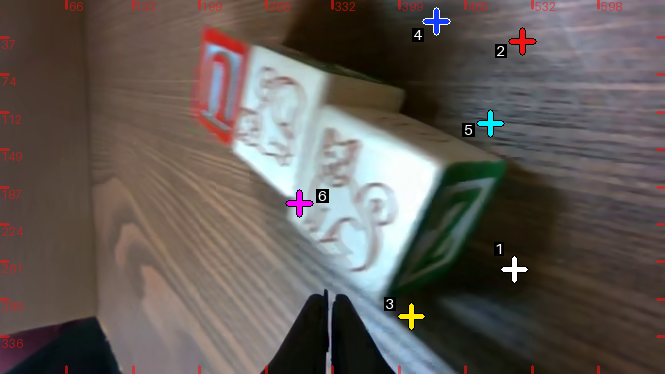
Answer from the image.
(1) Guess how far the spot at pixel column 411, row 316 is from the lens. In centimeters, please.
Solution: 9.4cm
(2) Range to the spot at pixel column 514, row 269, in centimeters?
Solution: 7.4cm
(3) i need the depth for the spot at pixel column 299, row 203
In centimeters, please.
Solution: 7.8cm
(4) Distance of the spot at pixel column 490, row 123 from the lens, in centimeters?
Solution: 7.5cm
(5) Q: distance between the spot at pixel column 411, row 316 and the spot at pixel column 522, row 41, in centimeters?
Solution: 7.3cm
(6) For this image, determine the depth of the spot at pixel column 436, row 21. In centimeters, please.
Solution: 8.2cm
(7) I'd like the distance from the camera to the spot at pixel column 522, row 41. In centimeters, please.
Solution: 6.9cm
